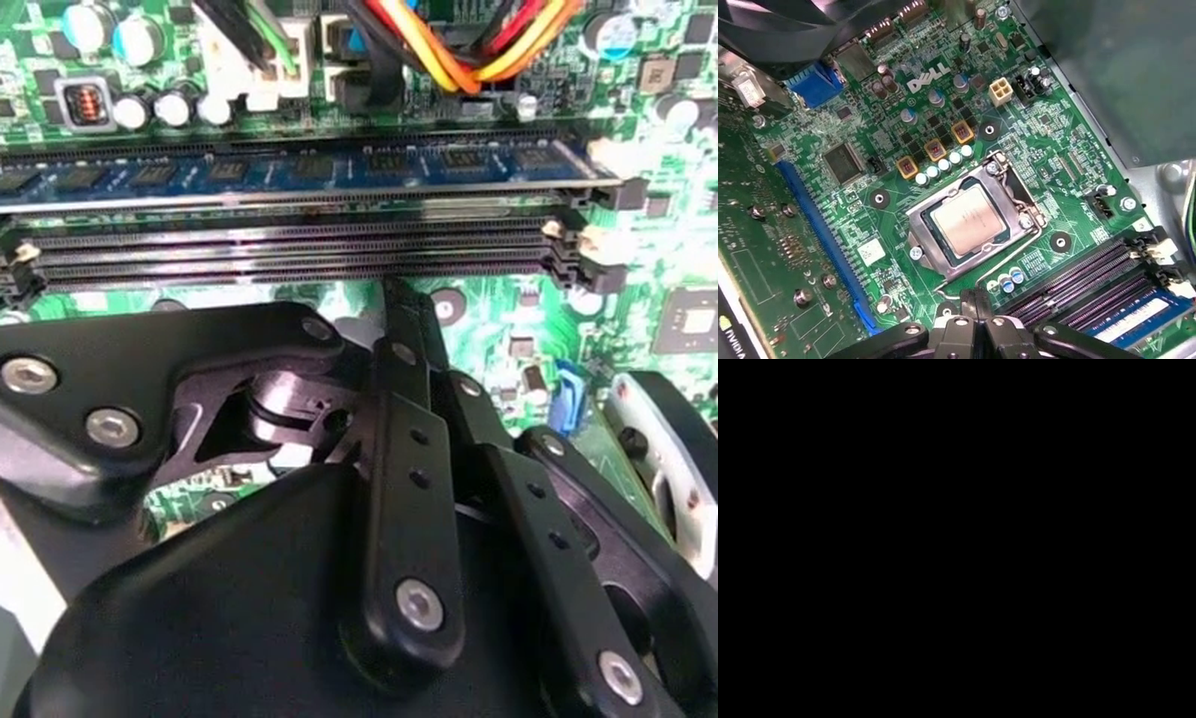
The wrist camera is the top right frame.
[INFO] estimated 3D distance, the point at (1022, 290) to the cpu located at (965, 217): 5 centimetres
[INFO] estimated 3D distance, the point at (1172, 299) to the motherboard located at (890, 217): 15 centimetres
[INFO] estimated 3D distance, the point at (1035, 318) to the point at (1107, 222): 7 centimetres
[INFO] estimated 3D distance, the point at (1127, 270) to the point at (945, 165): 11 centimetres
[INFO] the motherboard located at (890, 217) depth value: 17 centimetres
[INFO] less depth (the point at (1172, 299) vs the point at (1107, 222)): The point at (1172, 299)
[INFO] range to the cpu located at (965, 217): 16 centimetres
